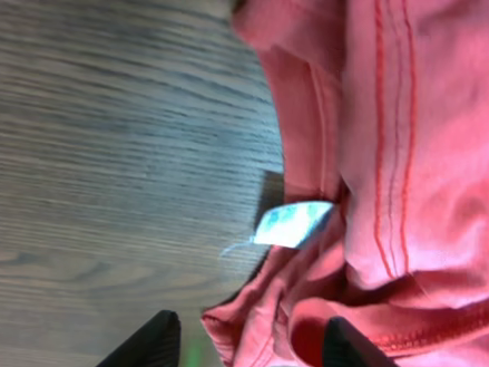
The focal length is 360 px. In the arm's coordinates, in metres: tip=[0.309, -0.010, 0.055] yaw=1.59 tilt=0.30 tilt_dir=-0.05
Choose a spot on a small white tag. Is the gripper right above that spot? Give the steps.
Small white tag: at (291, 221)
Going straight down, the gripper lands at: (256, 175)
Gap right in the picture ≈ 0.016 m
Gap up in the picture ≈ -0.022 m
Picture right, in the arm's axes = (cos(yaw), sin(yaw)) = (cos(1.59), sin(1.59)) = (-0.019, 1.000)
Picture up, in the arm's axes = (-sin(yaw), cos(yaw)) = (-1.000, -0.019)
Move = gap right × picture right + gap up × picture up = 0.016 × (-0.019, 1.000) + (-0.022) × (-1.000, -0.019) = (0.022, 0.016) m
Target = tip + move = (0.309, -0.010) + (0.022, 0.016) = (0.331, 0.006) m
Length of the move = √(0.022² + 0.016²) = 0.027 m
Lined up (within 0.02 m)? 0.027 ≥ 0.02, so no
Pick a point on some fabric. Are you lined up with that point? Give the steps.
Fabric: at (442, 94)
Going straight down, the gripper lands at: (256, 175)
Gap right in the picture ≈ 0.054 m
Gap up in the picture ≈ 0.042 m
Picture right, in the arm's axes = (cos(yaw), sin(yaw)) = (cos(1.59), sin(1.59)) = (-0.019, 1.000)
Picture up, in the arm's axes = (-sin(yaw), cos(yaw)) = (-1.000, -0.019)
Move = gap right × picture right + gap up × picture up = 0.054 × (-0.019, 1.000) + 0.042 × (-1.000, -0.019) = (-0.043, 0.053) m
Target = tip + move = (0.309, -0.010) + (-0.043, 0.053) = (0.266, 0.043) m
Length of the move = √((-0.043)² + 0.053²) = 0.068 m
Lined up (within 0.02 m)? 0.068 ≥ 0.02, so no
